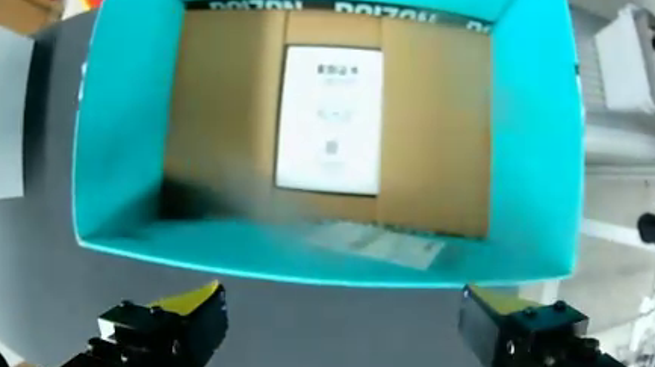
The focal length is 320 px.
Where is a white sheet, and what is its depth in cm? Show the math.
Position in the image: (329, 120)
Opposite edges: (326, 193), (334, 48)
Size in pixels = √((334 - 326)² + (193 - 48)²) = 145 px
Physical size ≈ 16.3 cm
Distance from the camera = focal length · physical size / size in pixels = 320 · 16.3 / 145 = 36.0 cm
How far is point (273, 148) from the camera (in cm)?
34.3
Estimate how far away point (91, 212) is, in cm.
20.9
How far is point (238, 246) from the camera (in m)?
0.24
